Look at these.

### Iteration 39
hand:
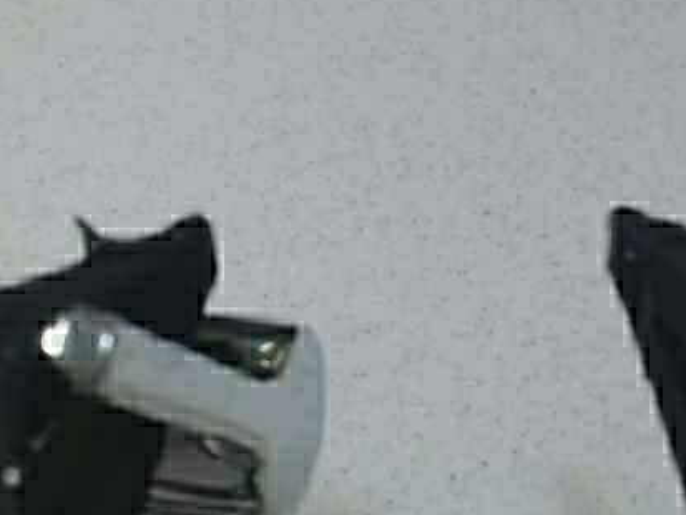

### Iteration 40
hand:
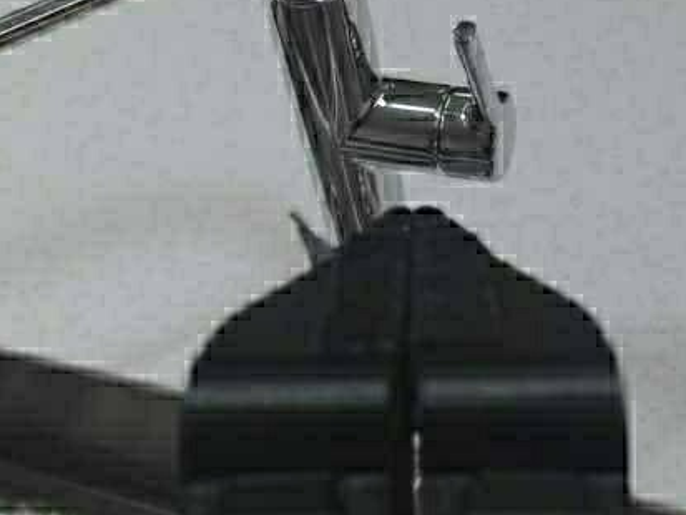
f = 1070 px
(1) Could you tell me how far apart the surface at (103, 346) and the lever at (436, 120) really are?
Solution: The surface at (103, 346) and the lever at (436, 120) sit about 29.5cm from each other.
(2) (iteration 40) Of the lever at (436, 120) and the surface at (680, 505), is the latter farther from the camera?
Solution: Yes.
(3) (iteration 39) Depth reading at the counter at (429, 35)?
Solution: Along the camera's viewing axis, the counter at (429, 35) is 49.8cm out.
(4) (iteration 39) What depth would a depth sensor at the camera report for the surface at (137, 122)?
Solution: The distance from the camera to the surface at (137, 122) comes out to 50.0cm.
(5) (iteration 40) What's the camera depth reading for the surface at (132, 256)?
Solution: The distance from the camera to the surface at (132, 256) is 67.3cm.
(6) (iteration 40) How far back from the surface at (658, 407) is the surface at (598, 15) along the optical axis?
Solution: From the viewpoint, the surface at (598, 15) is farther than the surface at (658, 407) by approximately 20.0cm.
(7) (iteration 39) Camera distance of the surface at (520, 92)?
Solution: The range from the camera to the surface at (520, 92) is 46.7cm.
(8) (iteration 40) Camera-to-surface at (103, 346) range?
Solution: The distance from the camera to the surface at (103, 346) comes out to 63.2cm.
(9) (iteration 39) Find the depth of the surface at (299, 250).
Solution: The depth of the surface at (299, 250) is 44.0cm.
